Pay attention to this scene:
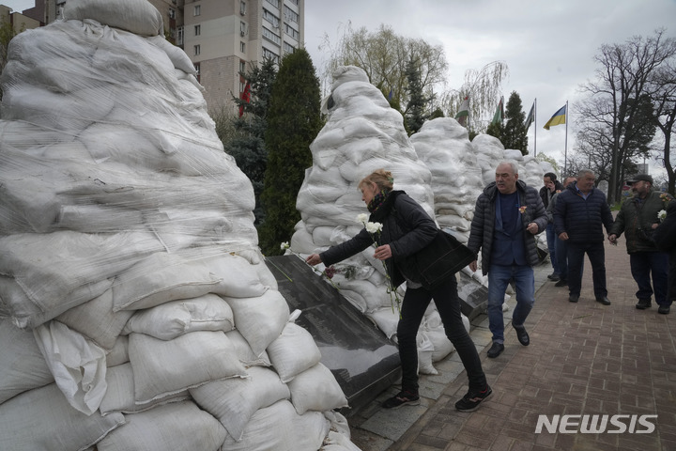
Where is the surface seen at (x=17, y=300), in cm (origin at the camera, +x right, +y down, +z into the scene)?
(-123, 29, 165)

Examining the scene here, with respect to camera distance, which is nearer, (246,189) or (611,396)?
(246,189)

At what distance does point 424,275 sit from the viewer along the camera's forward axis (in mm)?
2709

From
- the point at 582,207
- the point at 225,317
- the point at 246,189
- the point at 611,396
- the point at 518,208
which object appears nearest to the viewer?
the point at 225,317

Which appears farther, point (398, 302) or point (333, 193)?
point (333, 193)

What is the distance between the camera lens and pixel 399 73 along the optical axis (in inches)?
734

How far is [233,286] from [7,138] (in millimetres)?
1173

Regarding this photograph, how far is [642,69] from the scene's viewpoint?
24.0 m

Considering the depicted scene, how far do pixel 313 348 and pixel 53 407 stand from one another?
43.9 inches

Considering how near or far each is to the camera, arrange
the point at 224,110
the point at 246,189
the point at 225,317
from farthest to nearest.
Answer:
the point at 224,110
the point at 246,189
the point at 225,317

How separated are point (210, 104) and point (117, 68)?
23.4 m

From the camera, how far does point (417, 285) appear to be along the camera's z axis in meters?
2.82

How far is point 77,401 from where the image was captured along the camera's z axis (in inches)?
62.3

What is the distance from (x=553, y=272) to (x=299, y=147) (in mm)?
5137

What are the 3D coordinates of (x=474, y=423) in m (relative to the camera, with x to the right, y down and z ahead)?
(0.88, 1.27, 2.77)

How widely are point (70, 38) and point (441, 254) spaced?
233 centimetres

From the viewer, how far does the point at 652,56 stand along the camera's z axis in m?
23.3

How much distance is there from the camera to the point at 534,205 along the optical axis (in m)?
3.80

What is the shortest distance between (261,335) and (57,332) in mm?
814

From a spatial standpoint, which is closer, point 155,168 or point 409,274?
point 155,168

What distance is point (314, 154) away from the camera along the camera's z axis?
420cm

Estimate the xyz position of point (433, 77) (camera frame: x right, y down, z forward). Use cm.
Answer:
(426, -662, 1934)

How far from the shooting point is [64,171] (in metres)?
1.83
